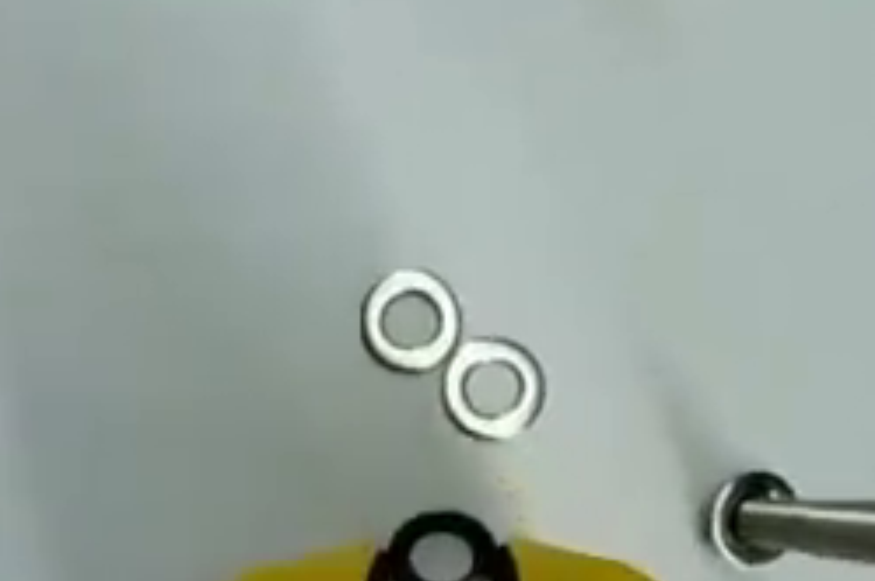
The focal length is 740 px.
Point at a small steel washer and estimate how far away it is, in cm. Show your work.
Position in the image: (488, 425)
Endpoints: (446, 390), (544, 390)
Span in pixels = 544 − 446 = 98 px
Physical span ≈ 1.9 cm
Depth = focal length × physical span / span in pixels = 740 × 1.9 / 98 = 14.3 cm
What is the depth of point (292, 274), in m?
0.145
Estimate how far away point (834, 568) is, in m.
0.126
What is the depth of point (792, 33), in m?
0.165
